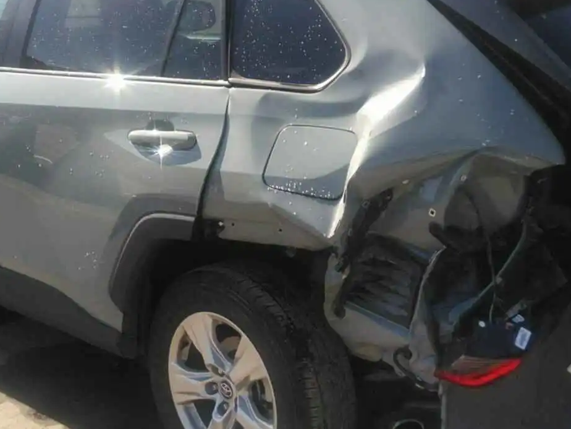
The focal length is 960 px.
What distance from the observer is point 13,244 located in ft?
12.0

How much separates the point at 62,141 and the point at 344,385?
1.34 meters

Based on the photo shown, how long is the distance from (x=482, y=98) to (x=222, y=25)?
3.17 ft

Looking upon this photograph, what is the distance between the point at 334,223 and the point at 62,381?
193cm

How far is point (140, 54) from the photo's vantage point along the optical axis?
3327 millimetres

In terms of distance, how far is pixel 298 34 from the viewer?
2.96m

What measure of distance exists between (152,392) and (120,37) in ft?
4.33

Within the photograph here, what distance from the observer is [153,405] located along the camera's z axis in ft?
12.9

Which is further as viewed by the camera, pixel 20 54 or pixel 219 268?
pixel 20 54

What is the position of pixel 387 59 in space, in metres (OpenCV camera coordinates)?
(0.29, -0.44, 2.74)

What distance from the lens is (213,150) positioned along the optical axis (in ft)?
9.73

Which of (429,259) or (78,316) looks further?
(78,316)

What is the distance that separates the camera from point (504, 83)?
8.59 ft

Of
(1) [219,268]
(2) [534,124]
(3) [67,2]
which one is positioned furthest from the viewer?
(3) [67,2]

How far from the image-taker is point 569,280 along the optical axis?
2.81 m

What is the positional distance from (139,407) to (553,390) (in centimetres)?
174

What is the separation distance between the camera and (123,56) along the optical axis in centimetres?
337

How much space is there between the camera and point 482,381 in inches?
104

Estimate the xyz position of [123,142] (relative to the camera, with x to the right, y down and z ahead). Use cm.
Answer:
(-54, -24, 319)

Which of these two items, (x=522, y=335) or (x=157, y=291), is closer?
(x=522, y=335)

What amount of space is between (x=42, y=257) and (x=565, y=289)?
6.17 ft

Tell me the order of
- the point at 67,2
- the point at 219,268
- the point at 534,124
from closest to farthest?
the point at 534,124 < the point at 219,268 < the point at 67,2

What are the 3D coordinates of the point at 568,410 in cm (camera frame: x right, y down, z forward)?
(85, 59, 291)
